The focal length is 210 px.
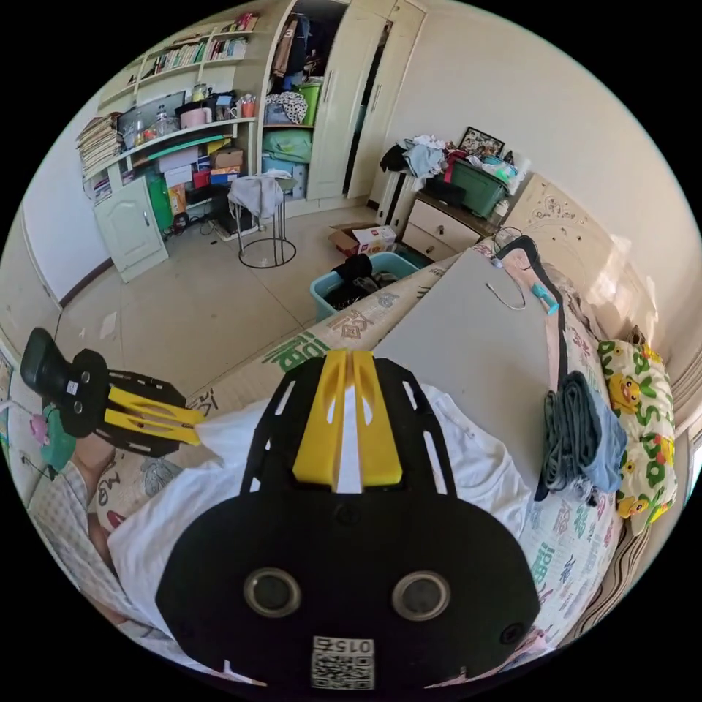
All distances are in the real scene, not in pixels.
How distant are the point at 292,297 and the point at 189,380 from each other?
0.807 metres

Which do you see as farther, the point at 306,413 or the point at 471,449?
the point at 471,449

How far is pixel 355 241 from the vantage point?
4.843ft

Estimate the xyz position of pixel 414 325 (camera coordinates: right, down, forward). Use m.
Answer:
(0.170, -0.074, 0.510)

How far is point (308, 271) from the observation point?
148.3 cm

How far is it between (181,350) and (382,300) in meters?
1.124

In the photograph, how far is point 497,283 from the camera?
0.793 meters

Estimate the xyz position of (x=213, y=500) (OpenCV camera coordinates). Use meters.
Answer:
(-0.202, 0.218, 0.226)

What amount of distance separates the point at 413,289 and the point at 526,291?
81.7 centimetres

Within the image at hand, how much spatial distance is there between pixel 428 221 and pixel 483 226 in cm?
45.7

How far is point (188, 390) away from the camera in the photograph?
862 millimetres

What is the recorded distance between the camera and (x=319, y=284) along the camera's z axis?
872 millimetres

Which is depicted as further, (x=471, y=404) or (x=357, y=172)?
(x=357, y=172)

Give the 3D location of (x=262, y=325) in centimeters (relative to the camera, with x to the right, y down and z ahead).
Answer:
(-50.1, -17.1, 115.1)

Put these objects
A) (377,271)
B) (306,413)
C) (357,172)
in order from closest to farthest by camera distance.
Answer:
(306,413), (377,271), (357,172)

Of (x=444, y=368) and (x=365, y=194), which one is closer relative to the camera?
(x=444, y=368)

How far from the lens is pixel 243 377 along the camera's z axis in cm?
36.2

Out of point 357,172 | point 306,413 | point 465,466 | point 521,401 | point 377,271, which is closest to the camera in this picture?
point 306,413

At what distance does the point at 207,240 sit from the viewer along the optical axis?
5.046 feet

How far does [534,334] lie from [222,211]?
248.7 cm

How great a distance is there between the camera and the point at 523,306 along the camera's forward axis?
2.440 ft

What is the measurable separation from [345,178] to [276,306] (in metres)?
1.955

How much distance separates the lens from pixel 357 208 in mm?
2391
